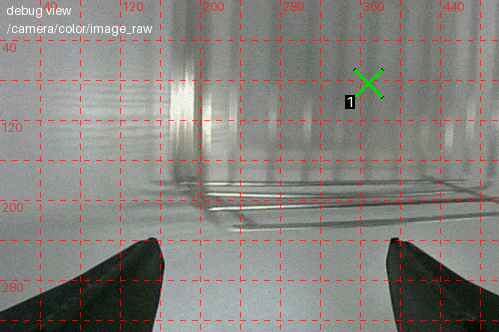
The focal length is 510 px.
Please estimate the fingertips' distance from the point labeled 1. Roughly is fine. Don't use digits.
twelve inches
